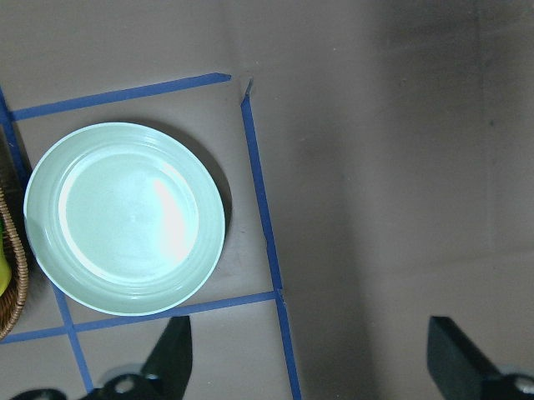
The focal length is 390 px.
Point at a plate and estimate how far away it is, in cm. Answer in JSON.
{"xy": [125, 214], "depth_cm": 40.7}
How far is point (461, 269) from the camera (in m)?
0.435
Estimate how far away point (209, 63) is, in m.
0.377
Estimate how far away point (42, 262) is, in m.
0.396
